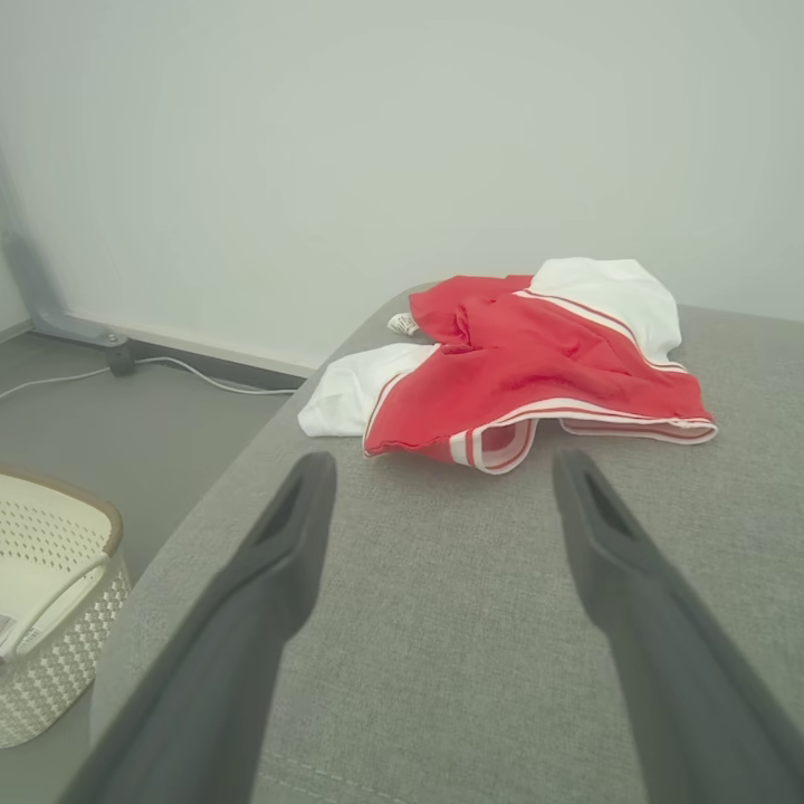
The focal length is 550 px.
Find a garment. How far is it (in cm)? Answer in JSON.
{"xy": [495, 386], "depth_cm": 29.4}
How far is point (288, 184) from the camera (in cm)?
80.2
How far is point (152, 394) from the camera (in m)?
1.050
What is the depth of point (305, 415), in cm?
34.4
